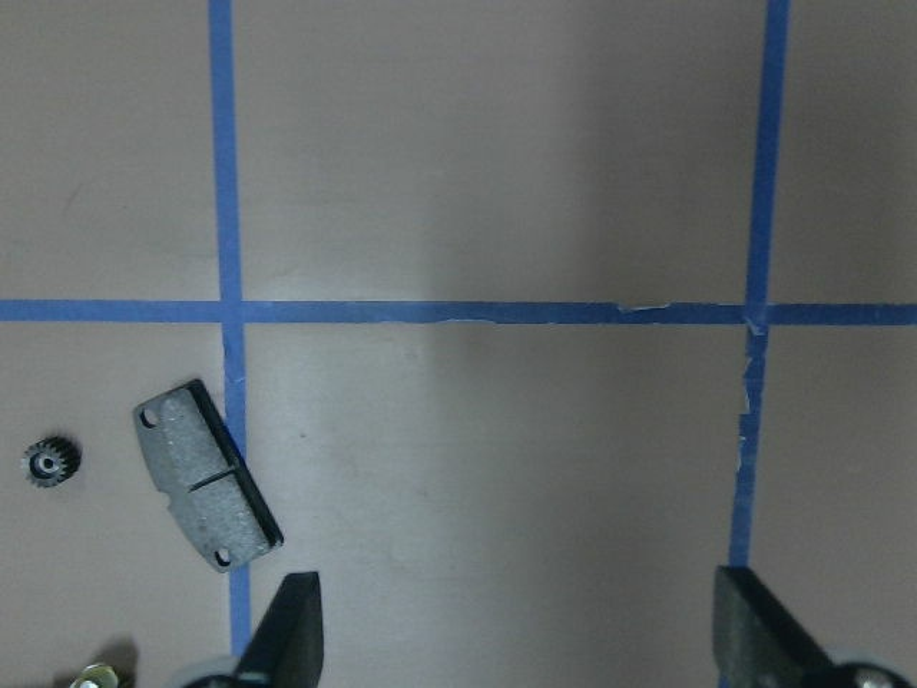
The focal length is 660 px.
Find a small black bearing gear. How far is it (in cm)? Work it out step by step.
Location: (52, 459)
Endpoints: (40, 441), (62, 480)
Apparent size = √((62 - 40)² + (480 - 441)²) = 45 px
Real size ≈ 2.1 cm
Distance from the camera = focal length × real size / apparent size = 660 × 2.1 / 45 = 30.8 cm
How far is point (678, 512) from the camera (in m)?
0.32
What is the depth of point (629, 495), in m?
0.32
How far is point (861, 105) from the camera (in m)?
0.29
